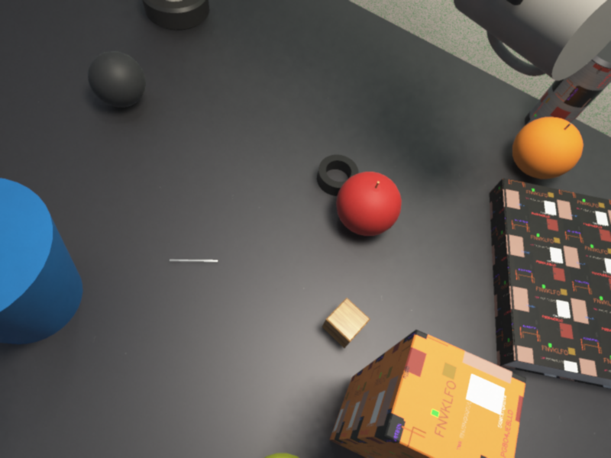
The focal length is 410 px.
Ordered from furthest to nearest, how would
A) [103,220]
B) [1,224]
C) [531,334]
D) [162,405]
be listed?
[103,220] > [531,334] > [162,405] > [1,224]

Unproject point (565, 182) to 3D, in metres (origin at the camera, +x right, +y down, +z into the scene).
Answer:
(0.353, -0.063, 0.559)

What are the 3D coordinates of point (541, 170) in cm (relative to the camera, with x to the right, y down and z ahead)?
(29.7, -7.3, 51.8)

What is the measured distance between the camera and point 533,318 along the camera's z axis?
0.426 metres

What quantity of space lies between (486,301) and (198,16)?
564 mm

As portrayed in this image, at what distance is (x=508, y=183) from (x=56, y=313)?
0.510 m

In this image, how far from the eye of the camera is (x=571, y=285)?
0.448 meters

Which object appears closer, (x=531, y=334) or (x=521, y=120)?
(x=531, y=334)

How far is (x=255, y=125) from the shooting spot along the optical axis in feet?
1.811

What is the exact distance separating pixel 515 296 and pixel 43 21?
0.732m

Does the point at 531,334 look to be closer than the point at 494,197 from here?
Yes

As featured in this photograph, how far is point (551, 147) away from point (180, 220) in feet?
1.483

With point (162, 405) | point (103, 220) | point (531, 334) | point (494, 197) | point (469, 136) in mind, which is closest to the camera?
point (162, 405)

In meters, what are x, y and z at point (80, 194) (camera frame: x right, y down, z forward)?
(-0.261, -0.040, 0.478)

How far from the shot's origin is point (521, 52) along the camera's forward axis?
341 millimetres

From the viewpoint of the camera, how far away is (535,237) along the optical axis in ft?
1.549

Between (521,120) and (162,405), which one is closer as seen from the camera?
(162,405)

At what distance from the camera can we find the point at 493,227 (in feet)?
1.666

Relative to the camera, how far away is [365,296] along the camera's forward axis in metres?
0.455

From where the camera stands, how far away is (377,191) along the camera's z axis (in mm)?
439

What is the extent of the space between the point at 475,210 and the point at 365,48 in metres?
0.312

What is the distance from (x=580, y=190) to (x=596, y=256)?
4.96 inches

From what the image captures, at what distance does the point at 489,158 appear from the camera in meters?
0.566
